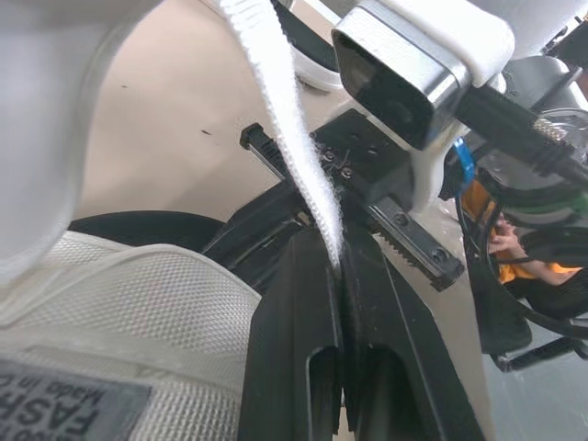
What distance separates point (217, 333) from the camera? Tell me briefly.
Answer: 86 mm, roughly.
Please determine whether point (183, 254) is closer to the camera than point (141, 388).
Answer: no
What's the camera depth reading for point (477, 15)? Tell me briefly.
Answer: Estimated at 90 mm.
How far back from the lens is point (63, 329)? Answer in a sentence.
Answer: Its depth is about 77 mm.
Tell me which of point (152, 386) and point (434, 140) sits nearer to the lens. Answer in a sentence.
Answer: Point (152, 386) is nearer the lens.
